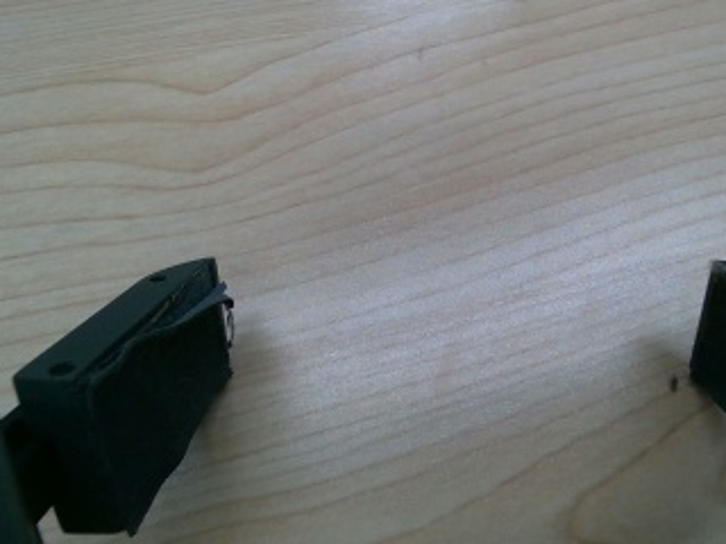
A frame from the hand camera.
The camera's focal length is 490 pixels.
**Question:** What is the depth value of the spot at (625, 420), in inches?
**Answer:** Looks like 3.9in.

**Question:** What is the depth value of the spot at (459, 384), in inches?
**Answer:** Looks like 4.2in.

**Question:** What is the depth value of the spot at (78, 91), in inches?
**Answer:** Looks like 5.7in.

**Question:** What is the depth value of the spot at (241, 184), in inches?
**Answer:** Looks like 5.1in.

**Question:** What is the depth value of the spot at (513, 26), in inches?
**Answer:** Looks like 5.7in.

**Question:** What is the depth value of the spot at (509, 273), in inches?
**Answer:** Looks like 4.5in.

